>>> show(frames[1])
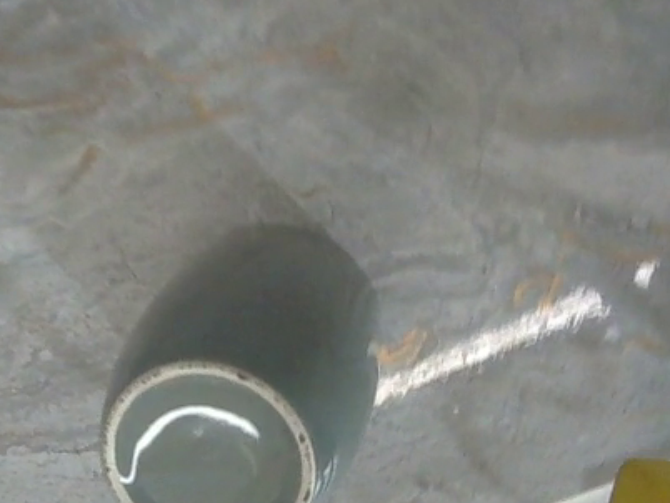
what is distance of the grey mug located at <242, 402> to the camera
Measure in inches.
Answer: 5.8
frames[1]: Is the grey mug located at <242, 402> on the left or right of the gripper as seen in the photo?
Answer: left
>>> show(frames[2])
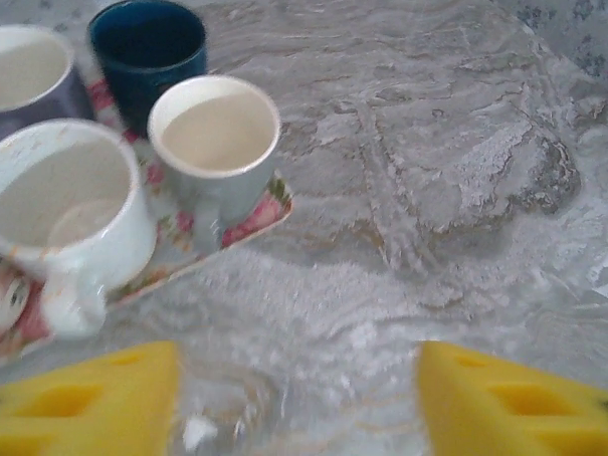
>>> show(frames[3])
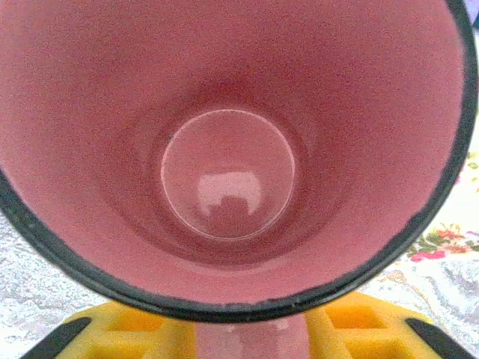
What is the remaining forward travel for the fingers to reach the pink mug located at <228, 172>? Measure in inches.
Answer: 2.4
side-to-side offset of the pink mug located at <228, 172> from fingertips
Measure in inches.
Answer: left by 0.4
